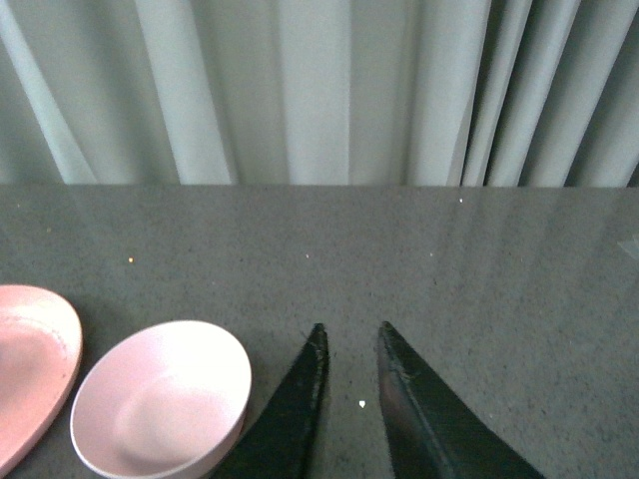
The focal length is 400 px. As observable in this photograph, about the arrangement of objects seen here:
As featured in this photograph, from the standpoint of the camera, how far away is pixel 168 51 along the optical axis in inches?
19.72

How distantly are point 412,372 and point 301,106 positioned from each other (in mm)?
504

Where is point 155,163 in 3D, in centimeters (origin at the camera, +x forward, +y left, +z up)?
(64.2, 26.7, 13.2)

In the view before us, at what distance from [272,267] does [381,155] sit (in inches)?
9.73

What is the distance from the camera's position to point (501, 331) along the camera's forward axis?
1.205 feet

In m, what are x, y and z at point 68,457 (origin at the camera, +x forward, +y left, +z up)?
(0.276, 0.176, -0.150)

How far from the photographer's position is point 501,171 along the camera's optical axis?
22.40 inches

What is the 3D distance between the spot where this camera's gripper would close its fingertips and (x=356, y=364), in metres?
0.251

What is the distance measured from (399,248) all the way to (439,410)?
0.418 metres

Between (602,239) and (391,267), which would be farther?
(602,239)

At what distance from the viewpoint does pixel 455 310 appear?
0.391 meters

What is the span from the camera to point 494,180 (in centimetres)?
58.0

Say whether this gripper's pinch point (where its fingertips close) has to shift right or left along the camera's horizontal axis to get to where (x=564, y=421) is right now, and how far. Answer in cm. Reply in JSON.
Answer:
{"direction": "right", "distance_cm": 17.5}

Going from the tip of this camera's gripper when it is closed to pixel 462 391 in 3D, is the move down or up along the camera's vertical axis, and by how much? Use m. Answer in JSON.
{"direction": "down", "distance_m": 0.095}

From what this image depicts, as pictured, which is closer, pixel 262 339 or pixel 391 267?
pixel 262 339

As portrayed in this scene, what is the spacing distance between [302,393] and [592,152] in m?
0.647

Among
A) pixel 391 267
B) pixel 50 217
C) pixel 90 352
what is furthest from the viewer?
pixel 50 217

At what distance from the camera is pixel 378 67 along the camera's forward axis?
49.7 cm

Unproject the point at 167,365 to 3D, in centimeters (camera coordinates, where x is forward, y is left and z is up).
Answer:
(32.6, 12.6, -10.0)

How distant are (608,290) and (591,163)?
24.7 cm

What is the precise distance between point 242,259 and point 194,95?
9.72 inches

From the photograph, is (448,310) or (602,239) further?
(602,239)

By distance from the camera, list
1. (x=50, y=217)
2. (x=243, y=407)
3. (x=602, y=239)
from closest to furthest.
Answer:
(x=243, y=407) < (x=602, y=239) < (x=50, y=217)

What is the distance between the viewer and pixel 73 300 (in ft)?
1.342

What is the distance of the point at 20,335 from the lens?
0.364 metres

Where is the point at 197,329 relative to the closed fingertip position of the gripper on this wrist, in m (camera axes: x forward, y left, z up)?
(0.222, 0.108, -0.047)

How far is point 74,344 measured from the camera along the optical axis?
34.1 cm
